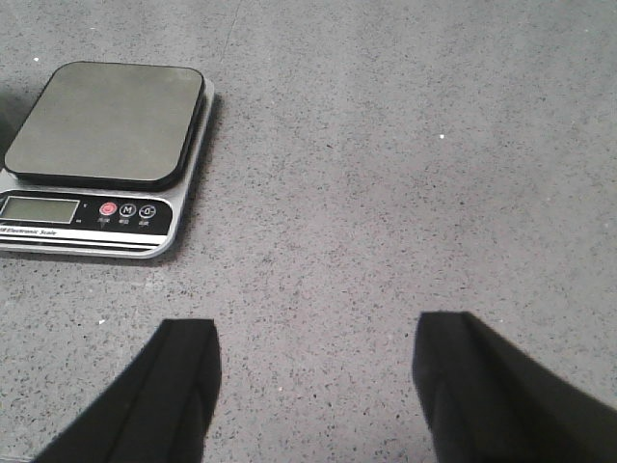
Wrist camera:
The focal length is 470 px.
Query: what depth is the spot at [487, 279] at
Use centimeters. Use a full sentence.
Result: The photo places the spot at [487, 279] at a depth of 35.2 cm.
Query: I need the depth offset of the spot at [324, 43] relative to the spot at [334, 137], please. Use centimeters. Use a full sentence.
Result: Depth-wise, the spot at [324, 43] exceeds the spot at [334, 137] by 9.4 cm.
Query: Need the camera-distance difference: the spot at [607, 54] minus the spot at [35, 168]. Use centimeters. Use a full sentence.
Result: Measured from the camera, the spot at [607, 54] sits behind the spot at [35, 168] by 17.5 cm.
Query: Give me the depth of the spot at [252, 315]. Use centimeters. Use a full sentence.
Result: The distance from the camera to the spot at [252, 315] is 32.9 cm.
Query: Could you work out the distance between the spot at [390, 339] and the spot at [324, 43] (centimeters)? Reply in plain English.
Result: Straight-line distance, the spot at [390, 339] to the spot at [324, 43]: 35.4 cm.
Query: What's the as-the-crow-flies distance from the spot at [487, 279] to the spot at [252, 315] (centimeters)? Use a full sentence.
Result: As the crow flies, the spot at [487, 279] to the spot at [252, 315] is 17.4 cm.
